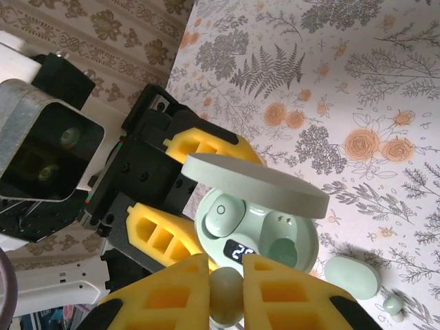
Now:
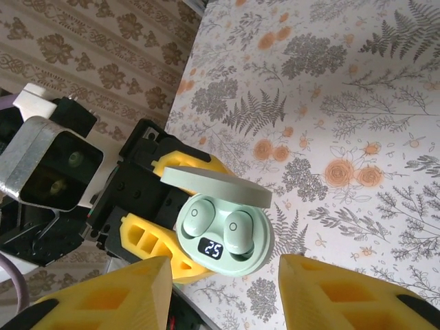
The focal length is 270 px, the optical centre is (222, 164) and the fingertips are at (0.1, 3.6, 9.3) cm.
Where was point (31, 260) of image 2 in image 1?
[21, 236]
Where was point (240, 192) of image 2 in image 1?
[287, 197]
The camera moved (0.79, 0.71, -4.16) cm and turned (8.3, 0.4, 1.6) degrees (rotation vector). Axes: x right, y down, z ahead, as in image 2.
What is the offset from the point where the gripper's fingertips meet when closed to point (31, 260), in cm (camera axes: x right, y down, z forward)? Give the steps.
Same point in image 1: (21, 236)
Lens distortion: small
Corrected for the turn = (21, 236) rotated by (-8.3, -0.4, -1.6) degrees = (10, 287)
Disparity in y = 287 - 260 = 27 px
Pixels from centre = 287 - 164 = 123 px
Depth = (focal length * move down - pixels from centre * move ahead) / disparity = (270 * 0.71 - 123 * (-4.16)) / 27 = (191.7 - (-511.68)) / 27 = 703.38 / 27 = 26.1 cm
Right of the camera ~ -18.7 cm
Down from the camera ~ 9.4 cm
Offset = (right, down, depth) - fingertips = (-18.7, 9.4, 26.1) - (0.1, 3.6, 9.3) = (-18.8, 5.8, 16.8) cm
Between the fingers? no
